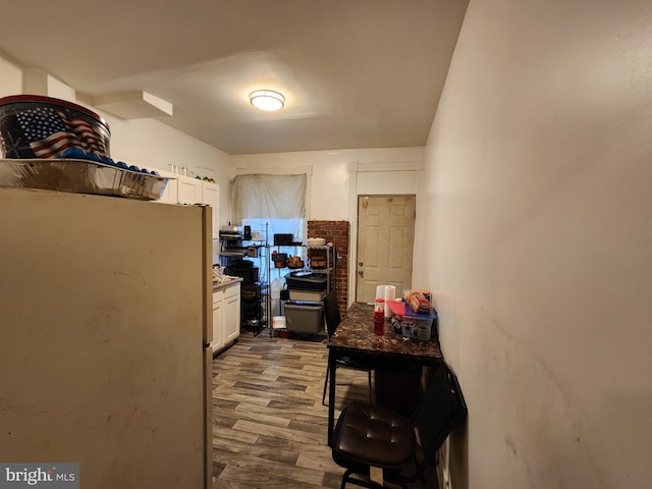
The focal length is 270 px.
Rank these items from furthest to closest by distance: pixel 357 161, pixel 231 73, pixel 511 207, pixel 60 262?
pixel 357 161 → pixel 231 73 → pixel 511 207 → pixel 60 262

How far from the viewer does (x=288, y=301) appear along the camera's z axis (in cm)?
389

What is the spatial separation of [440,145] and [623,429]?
2.24 meters

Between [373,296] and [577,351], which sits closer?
[577,351]

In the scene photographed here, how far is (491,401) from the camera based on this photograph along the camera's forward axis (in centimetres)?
88

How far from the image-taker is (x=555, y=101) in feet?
1.86

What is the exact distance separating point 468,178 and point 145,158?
10.3 feet

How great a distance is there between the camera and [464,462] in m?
1.17

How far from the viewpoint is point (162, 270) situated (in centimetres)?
90

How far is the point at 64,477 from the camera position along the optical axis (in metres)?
0.65

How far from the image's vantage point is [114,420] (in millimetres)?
755

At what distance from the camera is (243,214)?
439 centimetres

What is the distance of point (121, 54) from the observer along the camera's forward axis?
6.07ft

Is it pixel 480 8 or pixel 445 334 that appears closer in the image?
pixel 480 8

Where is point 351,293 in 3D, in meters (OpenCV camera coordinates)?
(0.39, 0.75, 4.11)

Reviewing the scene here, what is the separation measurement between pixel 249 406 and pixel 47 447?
2.03 metres

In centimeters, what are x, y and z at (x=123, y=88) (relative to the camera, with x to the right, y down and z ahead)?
(-170, -131, 228)

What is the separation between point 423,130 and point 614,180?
10.4 feet

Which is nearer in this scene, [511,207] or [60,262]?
[60,262]

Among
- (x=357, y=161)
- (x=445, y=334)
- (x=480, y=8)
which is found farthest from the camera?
(x=357, y=161)

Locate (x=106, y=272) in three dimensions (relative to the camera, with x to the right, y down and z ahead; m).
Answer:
(-0.58, 0.07, 0.72)

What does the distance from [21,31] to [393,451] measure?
125 inches

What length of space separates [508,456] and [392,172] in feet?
11.9
